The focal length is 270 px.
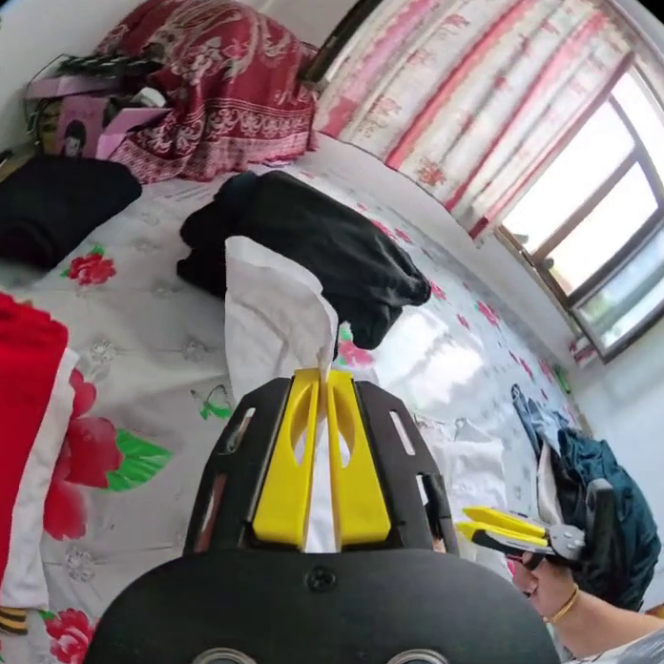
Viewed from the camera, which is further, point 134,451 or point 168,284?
point 168,284

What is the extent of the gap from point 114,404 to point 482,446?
0.744 meters

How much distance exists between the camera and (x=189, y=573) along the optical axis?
3.7cm

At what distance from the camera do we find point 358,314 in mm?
463

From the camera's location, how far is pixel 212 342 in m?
0.432

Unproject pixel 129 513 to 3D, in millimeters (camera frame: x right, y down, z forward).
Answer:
(-235, 198, 205)

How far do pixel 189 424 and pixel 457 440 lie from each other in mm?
604

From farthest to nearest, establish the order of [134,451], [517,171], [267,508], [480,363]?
[517,171]
[480,363]
[134,451]
[267,508]

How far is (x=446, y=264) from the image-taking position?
5.995 feet

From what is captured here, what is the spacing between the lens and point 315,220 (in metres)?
0.416

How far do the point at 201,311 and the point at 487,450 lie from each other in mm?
716

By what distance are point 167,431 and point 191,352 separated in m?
0.139

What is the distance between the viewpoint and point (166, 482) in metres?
0.255

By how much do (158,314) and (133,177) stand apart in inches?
17.75

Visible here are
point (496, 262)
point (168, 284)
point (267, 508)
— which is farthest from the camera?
point (496, 262)

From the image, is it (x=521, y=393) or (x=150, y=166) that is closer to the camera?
(x=150, y=166)

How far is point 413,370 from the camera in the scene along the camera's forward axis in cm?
70.9

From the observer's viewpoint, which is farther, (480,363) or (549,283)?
(549,283)

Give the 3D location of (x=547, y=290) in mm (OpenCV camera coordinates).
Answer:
(1809, -414, 1850)

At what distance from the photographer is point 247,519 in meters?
0.056

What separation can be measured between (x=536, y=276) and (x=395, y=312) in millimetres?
2061

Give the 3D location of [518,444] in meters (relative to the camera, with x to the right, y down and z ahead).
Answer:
(0.698, 0.388, 0.794)

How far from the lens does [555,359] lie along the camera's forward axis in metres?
2.177
